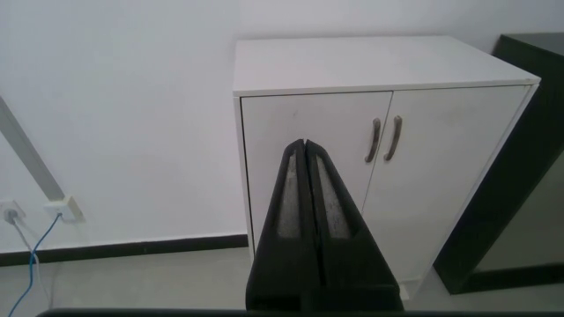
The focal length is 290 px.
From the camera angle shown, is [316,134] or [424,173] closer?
[316,134]

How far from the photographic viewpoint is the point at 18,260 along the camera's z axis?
1.062 meters

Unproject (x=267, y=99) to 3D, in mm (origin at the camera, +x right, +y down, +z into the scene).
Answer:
(-22, -96, 444)

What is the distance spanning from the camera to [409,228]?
2.359 feet

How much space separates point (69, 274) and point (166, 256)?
34.3 cm

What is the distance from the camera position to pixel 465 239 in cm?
88.7

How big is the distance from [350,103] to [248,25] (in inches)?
13.28

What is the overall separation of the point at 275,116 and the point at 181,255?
2.802 feet

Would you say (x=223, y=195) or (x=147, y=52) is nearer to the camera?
(x=147, y=52)

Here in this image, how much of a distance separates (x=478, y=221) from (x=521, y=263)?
0.913 feet

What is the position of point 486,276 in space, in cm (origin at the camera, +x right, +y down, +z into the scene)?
(66.6, 37.1, 94.4)

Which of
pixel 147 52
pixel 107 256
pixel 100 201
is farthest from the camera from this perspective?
pixel 107 256

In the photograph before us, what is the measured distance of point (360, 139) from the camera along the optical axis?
52.6cm

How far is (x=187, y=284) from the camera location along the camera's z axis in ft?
3.380

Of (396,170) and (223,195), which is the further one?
(223,195)

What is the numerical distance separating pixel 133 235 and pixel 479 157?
1078mm

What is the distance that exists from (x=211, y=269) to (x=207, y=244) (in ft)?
0.308

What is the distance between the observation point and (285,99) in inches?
17.71

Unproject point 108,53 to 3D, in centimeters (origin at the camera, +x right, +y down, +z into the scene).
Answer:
(-39.4, -24.8, 65.7)

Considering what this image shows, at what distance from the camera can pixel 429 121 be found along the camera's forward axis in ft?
1.699

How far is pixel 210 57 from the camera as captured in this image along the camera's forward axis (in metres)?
0.688

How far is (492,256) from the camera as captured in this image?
840 mm

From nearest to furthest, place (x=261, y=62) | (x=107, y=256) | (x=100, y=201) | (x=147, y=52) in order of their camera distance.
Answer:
1. (x=261, y=62)
2. (x=147, y=52)
3. (x=100, y=201)
4. (x=107, y=256)
